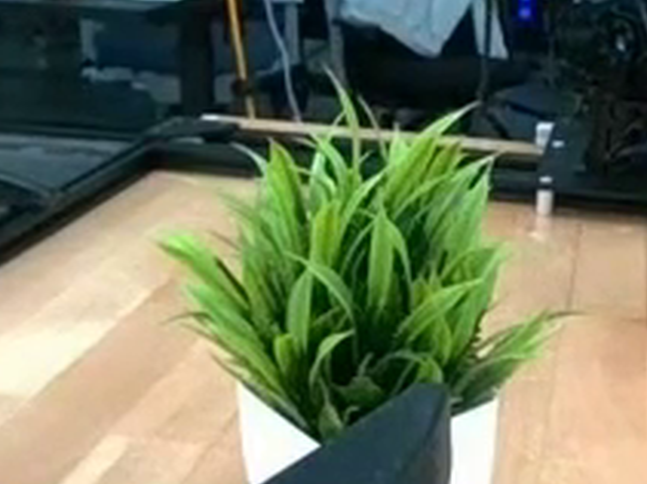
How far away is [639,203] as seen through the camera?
0.728 meters

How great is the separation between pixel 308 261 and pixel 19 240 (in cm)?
40.6

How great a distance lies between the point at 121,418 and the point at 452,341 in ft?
0.702

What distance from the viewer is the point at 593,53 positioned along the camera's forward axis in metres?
0.685

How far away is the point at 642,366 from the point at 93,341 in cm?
28.5

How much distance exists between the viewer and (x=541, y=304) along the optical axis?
0.576 m

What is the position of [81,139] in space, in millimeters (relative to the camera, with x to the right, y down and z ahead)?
(-648, -284, 2975)

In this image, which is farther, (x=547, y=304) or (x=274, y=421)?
(x=547, y=304)

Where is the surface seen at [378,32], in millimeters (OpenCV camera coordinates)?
(86, -310, 1492)

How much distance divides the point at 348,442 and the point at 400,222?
23.8cm

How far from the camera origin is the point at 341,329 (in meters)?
0.301

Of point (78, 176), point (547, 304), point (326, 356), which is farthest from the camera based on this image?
point (78, 176)

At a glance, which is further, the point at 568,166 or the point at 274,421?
the point at 568,166

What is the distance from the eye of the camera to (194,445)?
1.471 feet

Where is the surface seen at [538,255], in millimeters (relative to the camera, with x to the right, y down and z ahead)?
(143, 9, 650)

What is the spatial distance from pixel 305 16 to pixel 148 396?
43.00 inches

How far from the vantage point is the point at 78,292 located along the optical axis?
60.3 cm

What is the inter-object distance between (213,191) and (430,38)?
812 mm

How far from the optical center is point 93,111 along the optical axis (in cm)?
293.0

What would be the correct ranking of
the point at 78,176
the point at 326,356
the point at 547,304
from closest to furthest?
the point at 326,356 → the point at 547,304 → the point at 78,176

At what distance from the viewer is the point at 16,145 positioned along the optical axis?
10.059ft

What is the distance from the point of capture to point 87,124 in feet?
9.675
